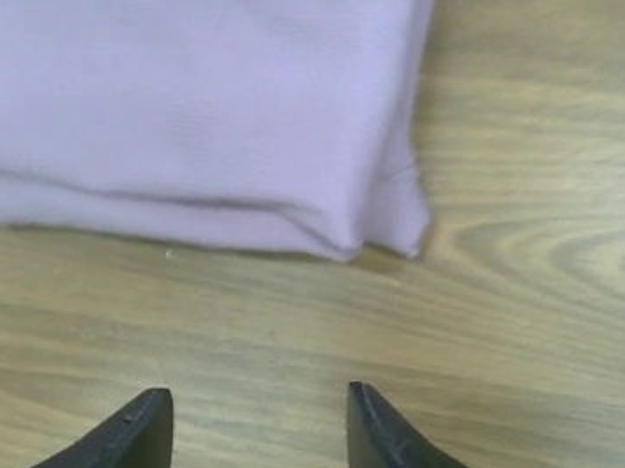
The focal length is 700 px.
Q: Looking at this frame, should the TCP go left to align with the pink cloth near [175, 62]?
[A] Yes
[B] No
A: A
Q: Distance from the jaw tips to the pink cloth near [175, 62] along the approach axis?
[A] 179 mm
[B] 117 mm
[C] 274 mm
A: B
